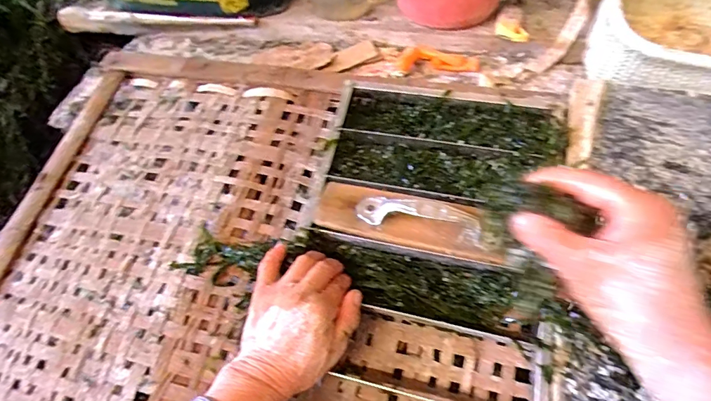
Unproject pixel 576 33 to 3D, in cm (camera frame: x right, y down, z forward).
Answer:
(30.1, -22.8, 55.8)

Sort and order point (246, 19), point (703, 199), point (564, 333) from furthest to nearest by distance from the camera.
point (246, 19) > point (703, 199) > point (564, 333)

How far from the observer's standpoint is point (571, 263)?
23.3 centimetres

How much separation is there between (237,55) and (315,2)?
151 mm

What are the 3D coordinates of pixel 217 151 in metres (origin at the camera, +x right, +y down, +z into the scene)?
(-0.170, -0.060, 0.505)

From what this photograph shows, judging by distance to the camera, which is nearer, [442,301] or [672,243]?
[672,243]

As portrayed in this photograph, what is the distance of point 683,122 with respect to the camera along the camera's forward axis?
1.393 ft

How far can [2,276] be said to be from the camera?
1.542ft

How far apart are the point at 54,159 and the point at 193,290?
29.7 centimetres

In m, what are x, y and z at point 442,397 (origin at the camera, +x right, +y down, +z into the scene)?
(0.078, 0.177, 0.369)

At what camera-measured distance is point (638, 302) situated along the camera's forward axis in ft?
0.674

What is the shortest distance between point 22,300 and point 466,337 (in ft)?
1.575

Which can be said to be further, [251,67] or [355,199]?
[251,67]

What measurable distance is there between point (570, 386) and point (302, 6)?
66.1 centimetres

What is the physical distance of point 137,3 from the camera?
661 mm

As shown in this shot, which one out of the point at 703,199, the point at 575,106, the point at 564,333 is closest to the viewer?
the point at 564,333

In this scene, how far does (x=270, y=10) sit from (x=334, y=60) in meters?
0.161

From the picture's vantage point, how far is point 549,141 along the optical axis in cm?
42.7

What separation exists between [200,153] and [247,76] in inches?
5.17

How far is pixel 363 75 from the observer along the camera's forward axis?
0.576 m

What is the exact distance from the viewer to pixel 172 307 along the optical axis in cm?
41.4

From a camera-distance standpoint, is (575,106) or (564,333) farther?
(575,106)

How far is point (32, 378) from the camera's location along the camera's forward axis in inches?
16.00
